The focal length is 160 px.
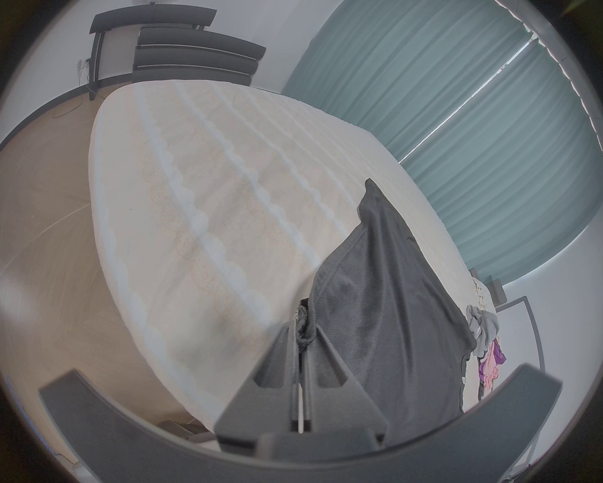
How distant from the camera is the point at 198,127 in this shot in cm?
16.7

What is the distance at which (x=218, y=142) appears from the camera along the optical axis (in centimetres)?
17.4

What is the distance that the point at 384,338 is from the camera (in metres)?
0.149

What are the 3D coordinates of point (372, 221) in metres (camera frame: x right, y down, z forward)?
(0.116, -0.033, 0.252)

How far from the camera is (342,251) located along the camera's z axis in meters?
0.189

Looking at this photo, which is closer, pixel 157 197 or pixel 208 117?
pixel 157 197

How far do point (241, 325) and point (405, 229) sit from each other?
368 millimetres

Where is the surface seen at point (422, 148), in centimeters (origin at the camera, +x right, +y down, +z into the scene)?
(106.6, -81.6, 109.6)

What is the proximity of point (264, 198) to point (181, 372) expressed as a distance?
16.9 cm

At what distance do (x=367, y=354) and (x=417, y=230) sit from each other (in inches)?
16.94

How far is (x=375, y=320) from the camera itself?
148mm

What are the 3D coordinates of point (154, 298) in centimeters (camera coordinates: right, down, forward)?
(-9.8, 3.8, 8.2)

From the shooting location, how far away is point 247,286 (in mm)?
121

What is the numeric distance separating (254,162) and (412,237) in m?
0.359

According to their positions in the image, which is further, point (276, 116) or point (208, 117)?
point (276, 116)

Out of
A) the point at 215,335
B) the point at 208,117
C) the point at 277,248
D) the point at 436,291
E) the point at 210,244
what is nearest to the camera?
the point at 215,335

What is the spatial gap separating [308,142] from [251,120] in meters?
0.121

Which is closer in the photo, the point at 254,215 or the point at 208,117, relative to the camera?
the point at 254,215

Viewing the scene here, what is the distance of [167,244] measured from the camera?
3.97 inches

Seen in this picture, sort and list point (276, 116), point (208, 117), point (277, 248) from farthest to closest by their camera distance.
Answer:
point (276, 116), point (208, 117), point (277, 248)

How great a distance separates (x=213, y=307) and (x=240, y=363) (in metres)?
0.043

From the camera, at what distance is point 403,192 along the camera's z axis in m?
0.550

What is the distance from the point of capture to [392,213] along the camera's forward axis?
322 millimetres
